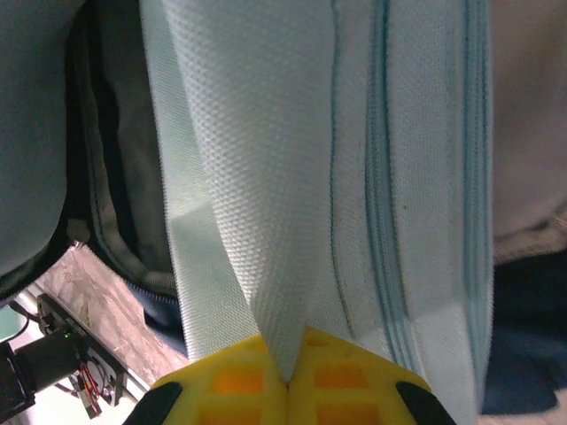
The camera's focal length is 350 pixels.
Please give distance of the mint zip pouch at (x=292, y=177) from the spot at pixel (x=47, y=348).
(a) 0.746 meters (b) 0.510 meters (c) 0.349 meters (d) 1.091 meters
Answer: b
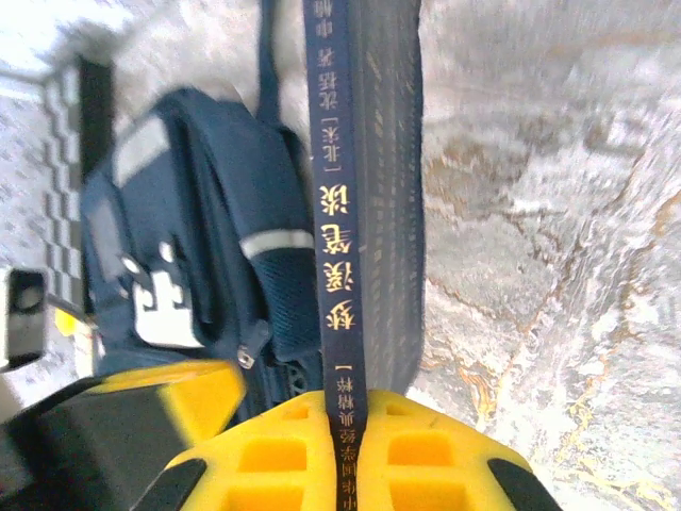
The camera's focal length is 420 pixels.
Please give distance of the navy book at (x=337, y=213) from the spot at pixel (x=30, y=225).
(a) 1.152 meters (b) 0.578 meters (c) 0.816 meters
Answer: c
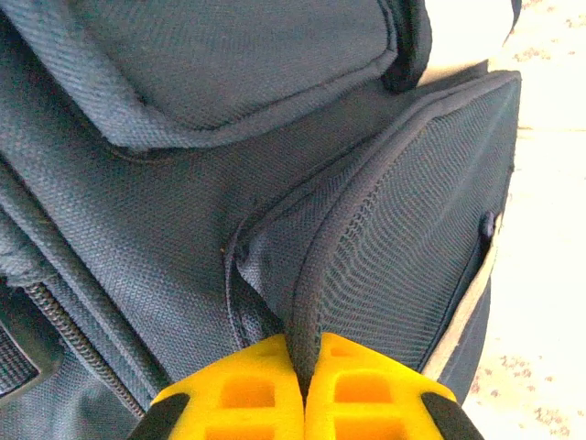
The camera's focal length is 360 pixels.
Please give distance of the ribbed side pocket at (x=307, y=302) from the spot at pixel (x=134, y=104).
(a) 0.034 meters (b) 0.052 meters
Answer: b
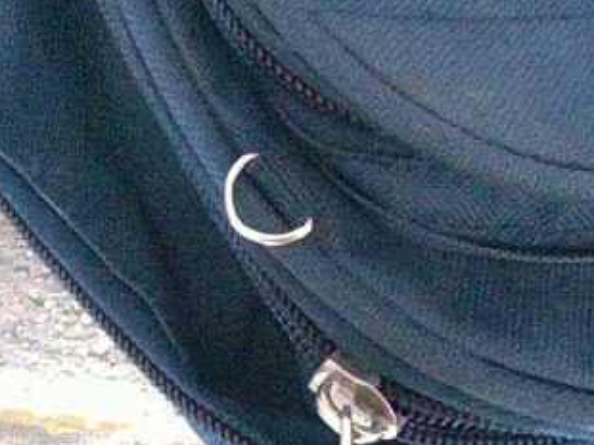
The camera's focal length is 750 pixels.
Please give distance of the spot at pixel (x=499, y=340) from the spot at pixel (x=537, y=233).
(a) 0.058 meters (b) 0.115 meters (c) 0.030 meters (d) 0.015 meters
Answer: d
